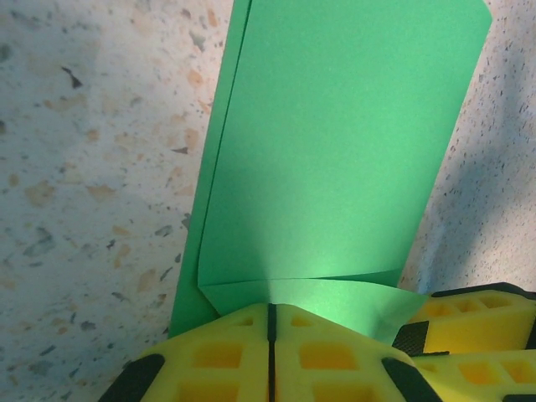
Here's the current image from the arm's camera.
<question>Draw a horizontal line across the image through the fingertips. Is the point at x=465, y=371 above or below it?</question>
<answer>In the image, the point at x=465, y=371 is below the fingertips.</answer>
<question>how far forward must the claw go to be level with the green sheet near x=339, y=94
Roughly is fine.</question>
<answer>2 cm or so.</answer>
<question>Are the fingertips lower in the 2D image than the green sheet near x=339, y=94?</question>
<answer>Yes.</answer>
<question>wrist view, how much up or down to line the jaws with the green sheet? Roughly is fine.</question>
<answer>Jog 6 cm up.</answer>
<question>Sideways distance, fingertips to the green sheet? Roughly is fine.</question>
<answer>Roughly 2 cm right for the green sheet.</answer>
